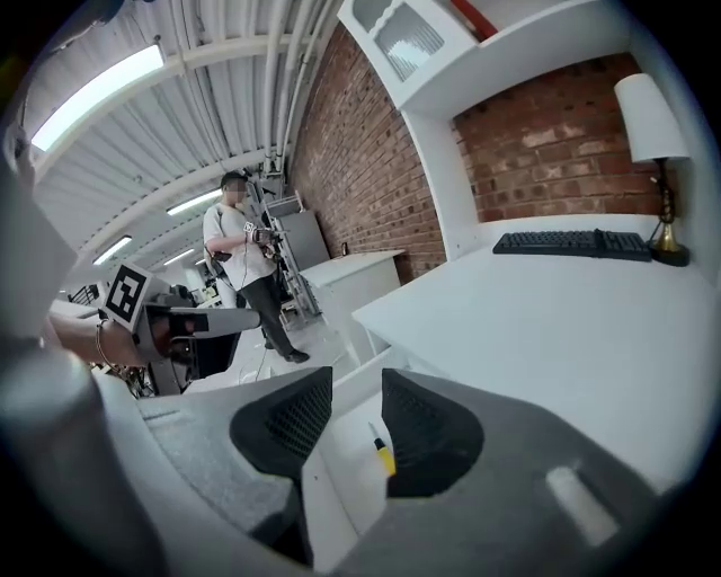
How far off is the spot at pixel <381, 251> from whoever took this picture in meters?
about 1.33 meters
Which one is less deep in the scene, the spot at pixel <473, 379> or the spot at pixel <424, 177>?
the spot at pixel <473, 379>
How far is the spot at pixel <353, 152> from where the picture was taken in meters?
about 1.10 meters
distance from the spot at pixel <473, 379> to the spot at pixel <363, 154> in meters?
about 1.36 meters
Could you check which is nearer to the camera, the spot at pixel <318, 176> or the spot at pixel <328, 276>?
the spot at pixel <328, 276>
